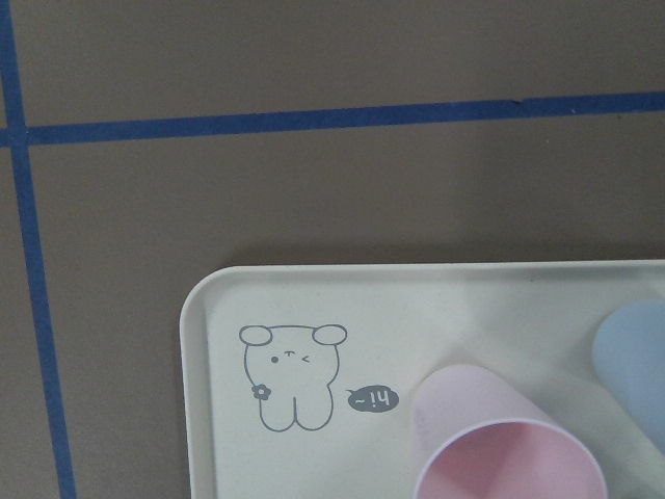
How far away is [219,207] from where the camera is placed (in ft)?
0.856

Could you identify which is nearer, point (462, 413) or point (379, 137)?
point (462, 413)

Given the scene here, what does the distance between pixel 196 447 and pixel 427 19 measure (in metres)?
0.261

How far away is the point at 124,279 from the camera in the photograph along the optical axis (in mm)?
268

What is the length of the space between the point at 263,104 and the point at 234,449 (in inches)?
7.64

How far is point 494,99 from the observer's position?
0.249m

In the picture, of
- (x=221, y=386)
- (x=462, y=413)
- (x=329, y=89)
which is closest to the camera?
(x=462, y=413)

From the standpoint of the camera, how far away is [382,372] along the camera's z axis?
0.886 feet

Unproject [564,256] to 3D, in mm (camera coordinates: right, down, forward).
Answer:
(124, 2, 259)

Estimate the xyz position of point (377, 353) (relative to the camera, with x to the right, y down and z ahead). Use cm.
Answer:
(2.5, 5.7, 26.8)

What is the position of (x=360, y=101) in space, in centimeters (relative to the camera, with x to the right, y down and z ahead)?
(1.4, -7.8, 25.1)

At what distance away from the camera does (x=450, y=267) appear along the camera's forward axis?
0.250 meters

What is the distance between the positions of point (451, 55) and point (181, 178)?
15.5 centimetres

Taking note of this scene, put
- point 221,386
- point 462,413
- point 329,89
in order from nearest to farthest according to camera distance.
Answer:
1. point 462,413
2. point 329,89
3. point 221,386

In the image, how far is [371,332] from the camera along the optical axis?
0.267m

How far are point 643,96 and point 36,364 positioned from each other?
14.22 inches

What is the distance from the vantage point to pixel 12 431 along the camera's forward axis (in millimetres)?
283

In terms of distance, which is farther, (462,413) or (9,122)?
(9,122)

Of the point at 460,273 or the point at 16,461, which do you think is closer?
the point at 460,273

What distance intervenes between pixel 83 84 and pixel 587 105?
0.263 m

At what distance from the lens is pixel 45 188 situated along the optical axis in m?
0.262

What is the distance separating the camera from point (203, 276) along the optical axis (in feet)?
0.874

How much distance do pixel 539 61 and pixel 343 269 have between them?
0.146 meters
